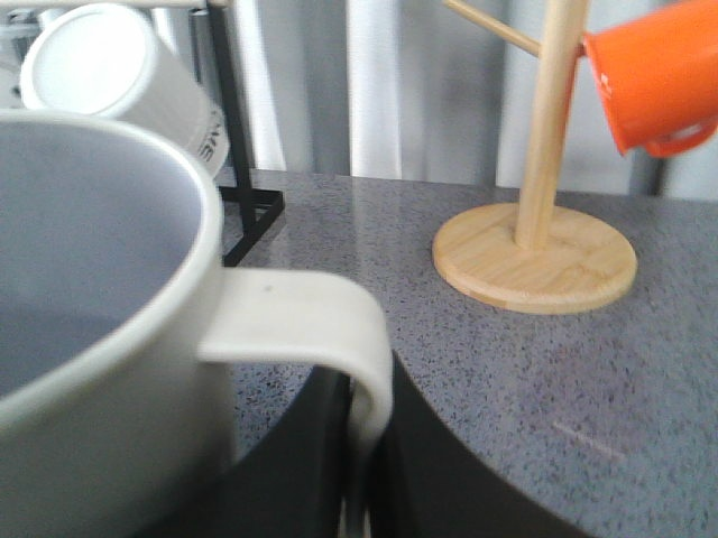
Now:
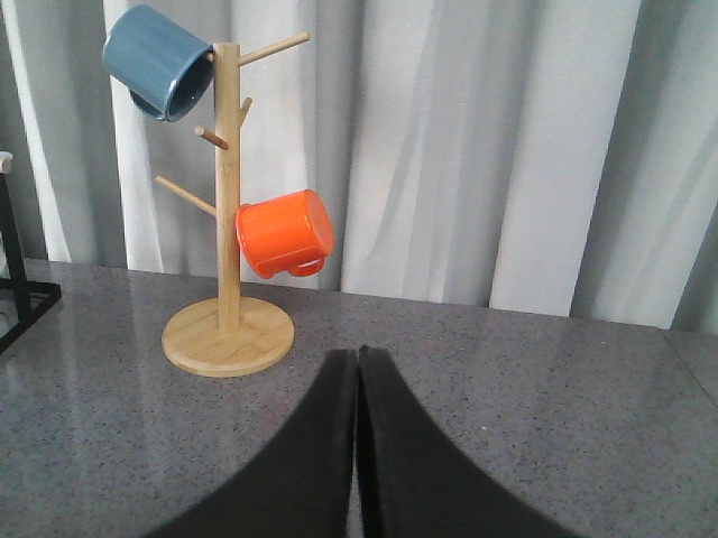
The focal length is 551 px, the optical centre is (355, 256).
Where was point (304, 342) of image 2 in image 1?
[652, 265]
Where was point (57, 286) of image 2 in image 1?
[280, 194]
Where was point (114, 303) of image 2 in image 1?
[352, 214]
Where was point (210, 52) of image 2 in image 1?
out of view
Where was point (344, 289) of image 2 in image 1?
[673, 193]
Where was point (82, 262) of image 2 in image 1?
[298, 170]
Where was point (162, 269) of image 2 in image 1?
[399, 175]
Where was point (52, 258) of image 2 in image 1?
[262, 166]
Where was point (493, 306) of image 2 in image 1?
out of view
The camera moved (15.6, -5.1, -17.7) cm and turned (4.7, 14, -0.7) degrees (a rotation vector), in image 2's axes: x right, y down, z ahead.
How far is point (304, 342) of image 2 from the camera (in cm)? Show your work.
Match in image 1: (652, 265)
Lens distortion: small
With the camera's turn undone = (652, 265) rotated by (-4.7, -14, 0.7) degrees = (496, 310)
Parallax in x = 496 - 304 = 192 px
Pixels from centre = 496 - 355 = 141 px
Depth = (focal length * move right - pixels from centre * move ahead) / parallax = (551 * 15.6 - 141 * (-17.7)) / 192 = (8595.6 - (-2495.7)) / 192 = 11091.3 / 192 = 57.8 cm
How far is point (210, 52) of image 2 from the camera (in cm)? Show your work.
Match in image 1: out of view, so can't triangulate
Depth ≈ 45.4 cm
